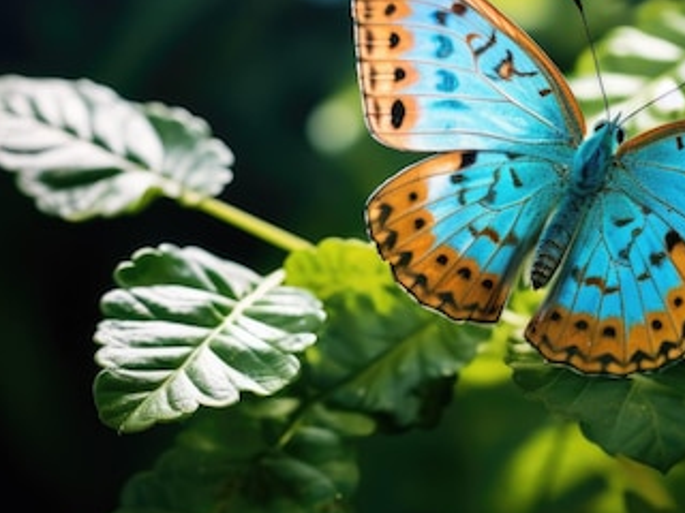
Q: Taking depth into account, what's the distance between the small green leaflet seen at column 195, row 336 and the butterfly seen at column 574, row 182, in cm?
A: roughly 4.8 centimetres
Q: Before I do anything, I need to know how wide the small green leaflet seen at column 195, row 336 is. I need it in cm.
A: roughly 1.6 centimetres
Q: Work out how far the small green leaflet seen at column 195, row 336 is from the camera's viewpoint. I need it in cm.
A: roughly 20.2 centimetres
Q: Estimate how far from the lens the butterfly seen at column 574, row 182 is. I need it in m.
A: roughly 0.228 metres
